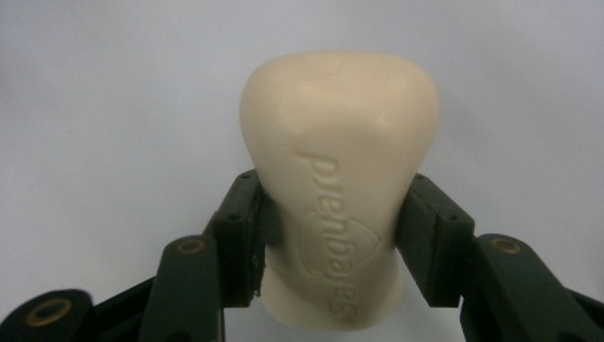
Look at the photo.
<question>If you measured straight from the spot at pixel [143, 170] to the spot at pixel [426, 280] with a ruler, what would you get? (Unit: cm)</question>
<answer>11.7 cm</answer>
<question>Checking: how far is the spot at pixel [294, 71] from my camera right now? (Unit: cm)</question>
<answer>7.0 cm</answer>
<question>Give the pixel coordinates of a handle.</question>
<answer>not in view</answer>
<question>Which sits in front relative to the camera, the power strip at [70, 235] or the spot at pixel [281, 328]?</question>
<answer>not in this picture</answer>
